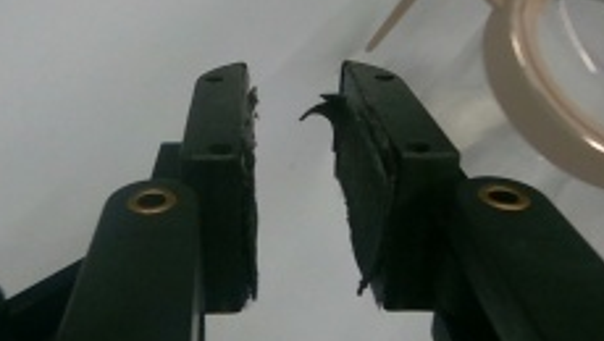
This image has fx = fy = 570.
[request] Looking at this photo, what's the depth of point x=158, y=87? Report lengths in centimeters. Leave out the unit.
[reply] 23.9
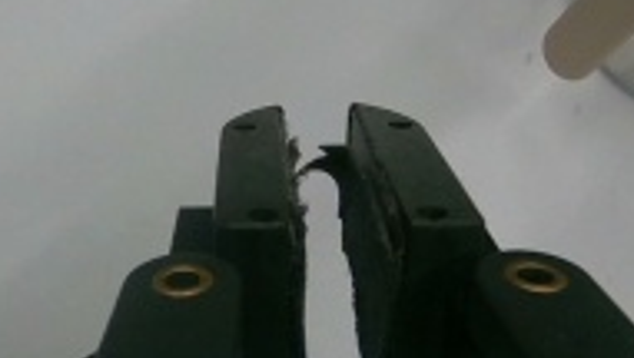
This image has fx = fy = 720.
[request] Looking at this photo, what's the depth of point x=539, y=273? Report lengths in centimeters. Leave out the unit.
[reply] 7.9
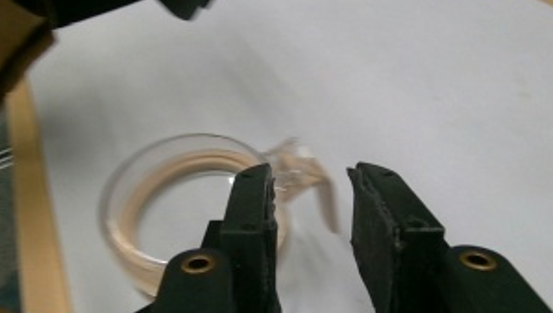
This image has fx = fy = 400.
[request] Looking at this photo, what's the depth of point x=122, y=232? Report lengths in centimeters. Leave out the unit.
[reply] 17.8
